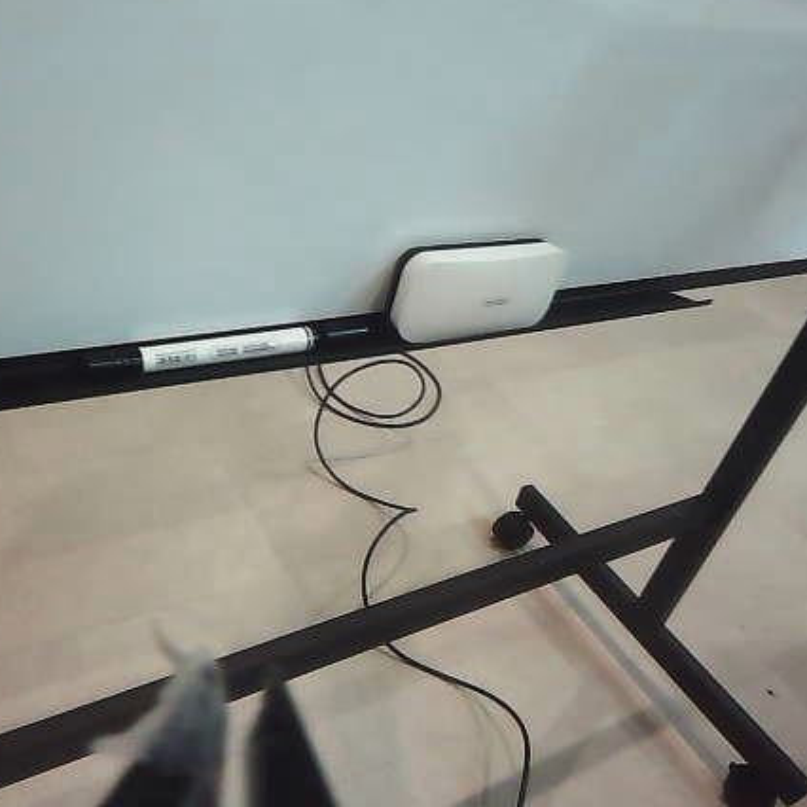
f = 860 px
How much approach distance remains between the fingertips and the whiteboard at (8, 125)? 31.4 cm.
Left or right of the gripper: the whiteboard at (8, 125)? Left.
